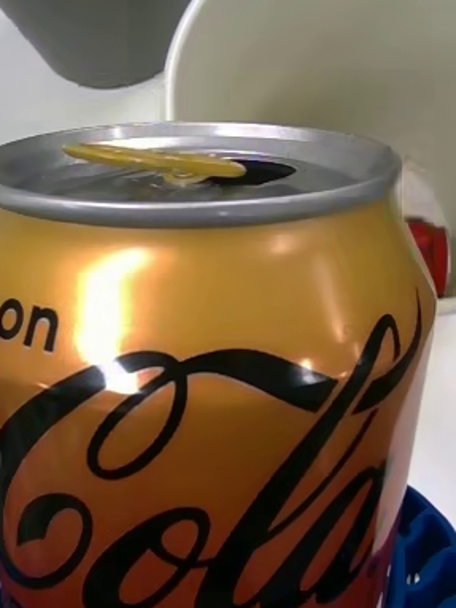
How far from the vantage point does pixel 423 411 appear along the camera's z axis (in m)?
0.474

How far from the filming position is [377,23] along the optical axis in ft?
1.188

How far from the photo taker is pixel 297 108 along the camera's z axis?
41.9 cm

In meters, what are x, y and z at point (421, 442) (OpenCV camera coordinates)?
(0.142, 0.101, 0.469)

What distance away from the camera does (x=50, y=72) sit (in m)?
0.589

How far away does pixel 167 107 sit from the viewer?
285 mm

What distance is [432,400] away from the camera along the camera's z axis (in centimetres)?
47.5

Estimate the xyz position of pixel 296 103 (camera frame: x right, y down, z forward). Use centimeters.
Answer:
(4.5, -13.4, 41.4)

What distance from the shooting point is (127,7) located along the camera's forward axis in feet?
1.484

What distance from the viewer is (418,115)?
420 millimetres

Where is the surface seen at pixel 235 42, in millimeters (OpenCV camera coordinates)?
(4, -143, 336)

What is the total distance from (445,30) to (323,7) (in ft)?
0.232

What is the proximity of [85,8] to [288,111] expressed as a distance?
0.552 feet

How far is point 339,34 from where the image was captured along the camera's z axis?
0.369 metres
